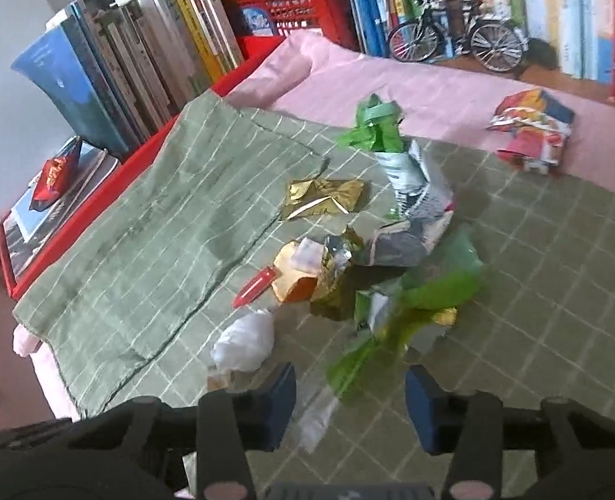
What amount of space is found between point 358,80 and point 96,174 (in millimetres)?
367

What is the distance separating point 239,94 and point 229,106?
1.92 inches

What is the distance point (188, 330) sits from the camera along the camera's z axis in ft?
1.14

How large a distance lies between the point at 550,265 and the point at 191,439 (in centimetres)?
26.5

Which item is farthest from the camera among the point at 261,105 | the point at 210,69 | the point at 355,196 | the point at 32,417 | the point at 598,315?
the point at 32,417

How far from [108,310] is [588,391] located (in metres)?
0.43

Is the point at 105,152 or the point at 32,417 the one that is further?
the point at 32,417

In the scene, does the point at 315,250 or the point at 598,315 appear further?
the point at 315,250

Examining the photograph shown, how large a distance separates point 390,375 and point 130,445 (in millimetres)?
215

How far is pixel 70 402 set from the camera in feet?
1.16

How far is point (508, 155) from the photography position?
30.0cm

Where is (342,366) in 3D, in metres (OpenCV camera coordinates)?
(0.021, 0.072, 0.254)

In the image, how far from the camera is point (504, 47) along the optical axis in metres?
0.41

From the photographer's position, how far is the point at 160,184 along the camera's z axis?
0.47 metres

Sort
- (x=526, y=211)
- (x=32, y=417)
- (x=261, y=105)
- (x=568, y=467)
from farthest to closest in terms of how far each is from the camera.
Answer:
1. (x=32, y=417)
2. (x=261, y=105)
3. (x=526, y=211)
4. (x=568, y=467)

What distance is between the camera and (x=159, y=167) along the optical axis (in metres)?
0.48

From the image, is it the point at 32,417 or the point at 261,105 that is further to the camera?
the point at 32,417

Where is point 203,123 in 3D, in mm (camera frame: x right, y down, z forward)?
(-127, -151, 481)

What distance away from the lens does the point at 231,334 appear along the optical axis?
0.950 ft

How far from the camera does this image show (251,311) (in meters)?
0.33

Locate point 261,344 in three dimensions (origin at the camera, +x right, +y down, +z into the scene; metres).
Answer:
(-0.032, 0.065, 0.286)

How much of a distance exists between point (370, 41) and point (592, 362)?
48.6 centimetres

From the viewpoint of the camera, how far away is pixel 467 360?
0.803ft
